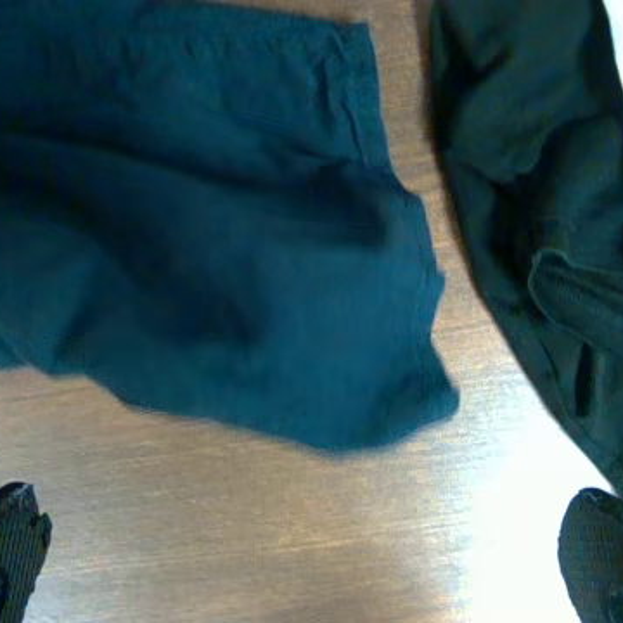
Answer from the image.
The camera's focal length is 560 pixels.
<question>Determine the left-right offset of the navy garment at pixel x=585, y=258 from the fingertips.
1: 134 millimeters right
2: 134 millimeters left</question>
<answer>1: 134 millimeters right</answer>
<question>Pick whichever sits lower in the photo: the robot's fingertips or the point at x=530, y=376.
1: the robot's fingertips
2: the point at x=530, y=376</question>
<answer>1: the robot's fingertips</answer>
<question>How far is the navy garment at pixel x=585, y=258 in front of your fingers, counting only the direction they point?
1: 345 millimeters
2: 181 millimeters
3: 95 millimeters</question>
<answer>2: 181 millimeters</answer>
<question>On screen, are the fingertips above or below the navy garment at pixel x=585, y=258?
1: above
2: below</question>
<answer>2: below</answer>
